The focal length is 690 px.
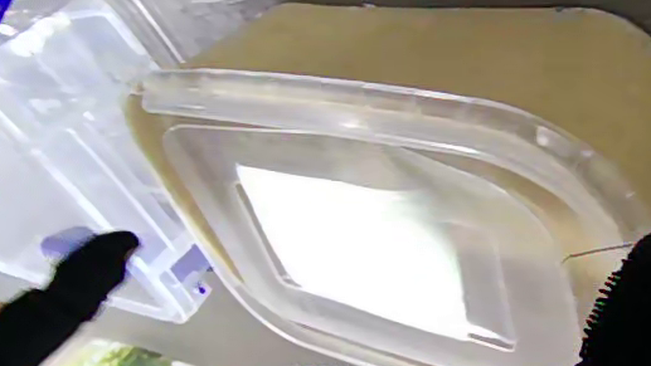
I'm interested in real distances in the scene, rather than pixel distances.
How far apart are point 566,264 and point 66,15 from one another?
221 millimetres

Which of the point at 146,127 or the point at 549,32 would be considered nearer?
the point at 549,32

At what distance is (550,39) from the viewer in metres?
0.158

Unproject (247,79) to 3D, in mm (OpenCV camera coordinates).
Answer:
(-17, -24, 178)

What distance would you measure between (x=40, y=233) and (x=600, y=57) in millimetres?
355

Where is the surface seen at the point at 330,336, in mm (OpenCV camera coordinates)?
(2, 55, 248)

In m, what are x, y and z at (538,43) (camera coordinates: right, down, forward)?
(0.049, -0.032, 0.158)

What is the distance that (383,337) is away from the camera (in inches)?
8.86

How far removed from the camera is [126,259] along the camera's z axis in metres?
0.239

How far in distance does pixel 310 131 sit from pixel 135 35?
160 mm

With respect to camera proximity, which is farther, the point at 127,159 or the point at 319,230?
the point at 127,159

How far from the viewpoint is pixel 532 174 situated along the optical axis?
0.134m

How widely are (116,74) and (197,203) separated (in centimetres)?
8.5

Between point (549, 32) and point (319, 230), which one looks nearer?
point (549, 32)

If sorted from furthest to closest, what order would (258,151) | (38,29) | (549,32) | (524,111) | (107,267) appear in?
1. (38,29)
2. (107,267)
3. (258,151)
4. (549,32)
5. (524,111)

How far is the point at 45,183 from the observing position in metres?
0.279

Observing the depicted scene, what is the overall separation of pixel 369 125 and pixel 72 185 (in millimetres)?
158

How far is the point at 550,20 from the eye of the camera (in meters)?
0.166

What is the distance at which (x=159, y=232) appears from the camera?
0.298 metres

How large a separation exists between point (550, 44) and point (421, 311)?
0.086 metres

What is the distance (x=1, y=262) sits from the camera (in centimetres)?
44.6

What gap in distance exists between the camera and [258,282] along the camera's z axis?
0.253 meters

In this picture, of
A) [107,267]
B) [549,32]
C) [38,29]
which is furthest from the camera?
[38,29]
